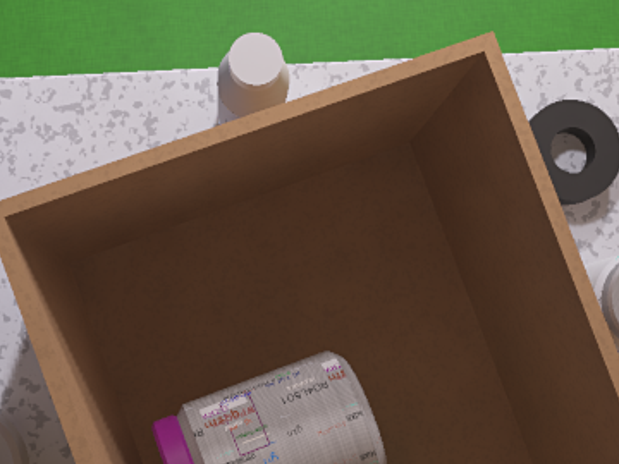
pixel <83, 389> observed depth: 0.56 metres
3D dist pixel <422, 430> to pixel <300, 311>: 0.12 metres
pixel <300, 311> camera distance: 0.73 metres
deeper object, pixel <537, 43> vs pixel <315, 392>: pixel <537, 43>
range pixel <315, 392> to pixel <537, 43>: 1.02 metres
sensor-to-pixel <193, 57> distance: 1.46 metres
